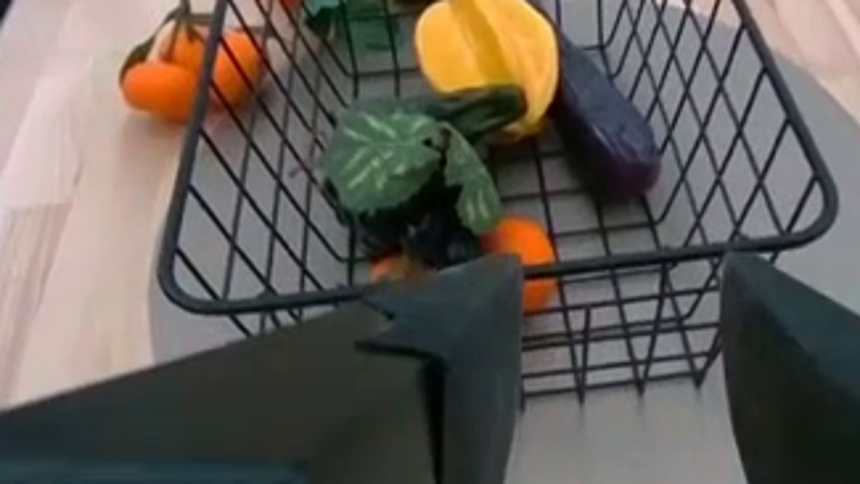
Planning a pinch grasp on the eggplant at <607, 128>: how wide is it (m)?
0.037
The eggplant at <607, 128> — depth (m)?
0.404
